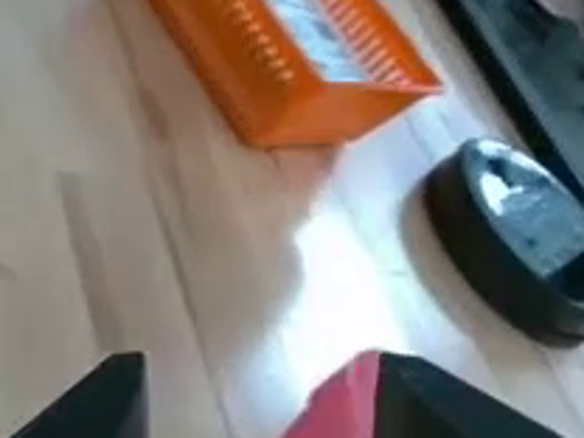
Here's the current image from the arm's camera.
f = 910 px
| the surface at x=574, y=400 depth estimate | 48.0 cm |
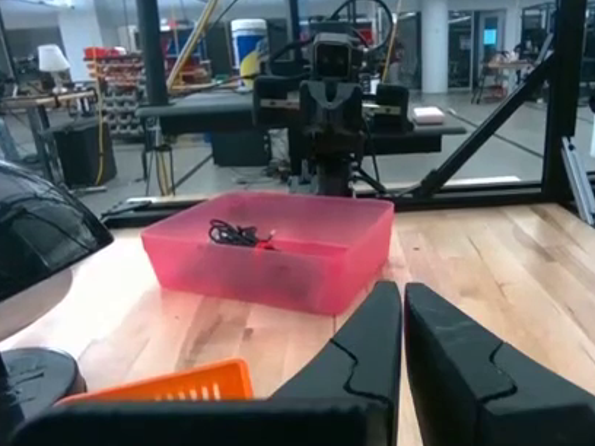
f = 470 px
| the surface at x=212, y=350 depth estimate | 43.2 cm |
